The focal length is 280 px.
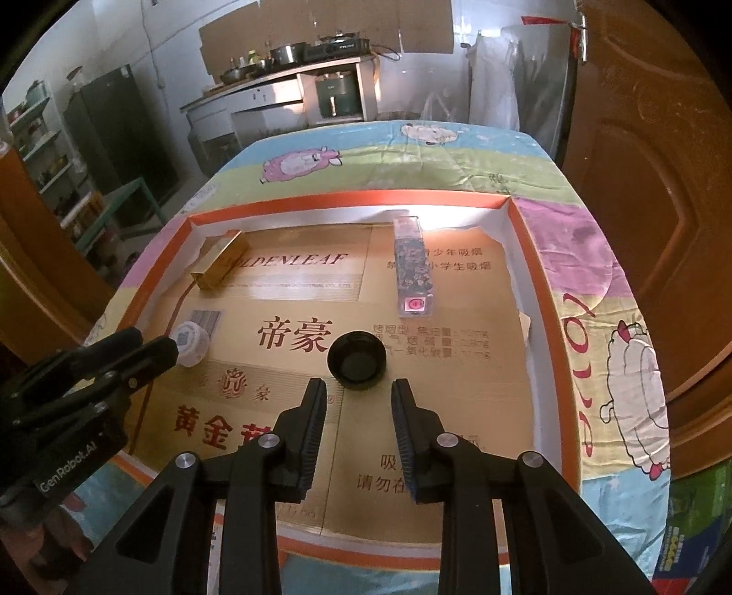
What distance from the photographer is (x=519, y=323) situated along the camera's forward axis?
0.153 metres

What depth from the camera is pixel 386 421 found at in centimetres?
13.5

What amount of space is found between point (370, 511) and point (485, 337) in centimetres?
11.3

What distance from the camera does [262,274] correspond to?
20.7 cm

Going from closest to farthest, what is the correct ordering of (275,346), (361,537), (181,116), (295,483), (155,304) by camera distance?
(295,483), (361,537), (275,346), (155,304), (181,116)

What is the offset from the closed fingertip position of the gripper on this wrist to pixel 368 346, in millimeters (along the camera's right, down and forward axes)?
(3, -20, 16)

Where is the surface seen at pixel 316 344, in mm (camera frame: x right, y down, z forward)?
(-26, 18, 164)

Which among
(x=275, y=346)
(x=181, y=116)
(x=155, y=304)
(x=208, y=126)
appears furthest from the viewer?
(x=181, y=116)

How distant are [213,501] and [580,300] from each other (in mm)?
235

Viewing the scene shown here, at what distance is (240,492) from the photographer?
55mm

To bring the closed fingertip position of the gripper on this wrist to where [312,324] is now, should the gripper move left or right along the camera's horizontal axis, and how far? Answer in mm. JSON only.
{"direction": "left", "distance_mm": 31}

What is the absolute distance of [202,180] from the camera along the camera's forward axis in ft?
6.651

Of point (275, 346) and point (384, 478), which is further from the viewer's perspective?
point (275, 346)

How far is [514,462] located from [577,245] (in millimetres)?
218

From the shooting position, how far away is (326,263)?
20.6cm

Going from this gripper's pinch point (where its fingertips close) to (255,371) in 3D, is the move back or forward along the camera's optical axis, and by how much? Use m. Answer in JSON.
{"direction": "forward", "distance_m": 0.030}

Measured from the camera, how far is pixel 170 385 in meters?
0.161

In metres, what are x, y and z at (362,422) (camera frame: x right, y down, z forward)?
(0.001, 0.055, 0.136)

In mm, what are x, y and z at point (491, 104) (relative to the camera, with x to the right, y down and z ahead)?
(559, -897, 869)

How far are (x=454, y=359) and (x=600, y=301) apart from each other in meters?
0.135

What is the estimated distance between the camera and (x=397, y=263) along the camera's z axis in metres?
0.168

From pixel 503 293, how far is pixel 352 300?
0.099 m

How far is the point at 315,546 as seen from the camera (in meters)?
0.088

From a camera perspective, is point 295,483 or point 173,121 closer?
point 295,483

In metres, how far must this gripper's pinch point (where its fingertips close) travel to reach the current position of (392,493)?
0.053

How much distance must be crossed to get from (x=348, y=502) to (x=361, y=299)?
0.119 m

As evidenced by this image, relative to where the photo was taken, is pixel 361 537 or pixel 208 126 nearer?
pixel 361 537
